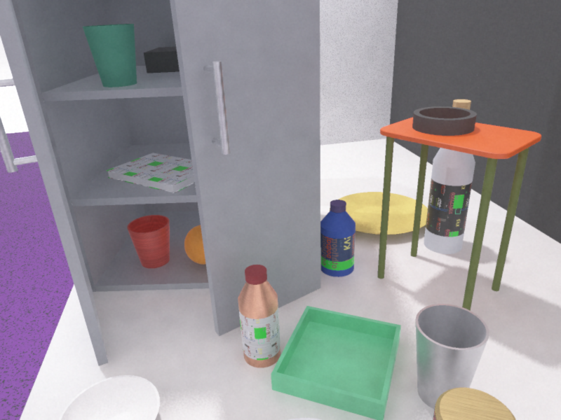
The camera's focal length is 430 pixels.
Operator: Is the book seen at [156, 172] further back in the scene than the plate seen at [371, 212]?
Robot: No
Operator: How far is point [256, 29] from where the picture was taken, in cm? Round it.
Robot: 54cm
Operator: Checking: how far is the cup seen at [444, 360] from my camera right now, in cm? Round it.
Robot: 50cm
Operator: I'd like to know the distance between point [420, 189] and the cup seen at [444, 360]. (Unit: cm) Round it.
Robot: 39cm
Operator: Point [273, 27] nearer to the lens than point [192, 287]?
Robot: Yes
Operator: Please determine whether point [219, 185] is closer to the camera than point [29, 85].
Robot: No
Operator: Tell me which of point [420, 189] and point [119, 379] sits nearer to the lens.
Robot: Point [119, 379]
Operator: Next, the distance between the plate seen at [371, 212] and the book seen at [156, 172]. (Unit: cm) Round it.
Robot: 53cm
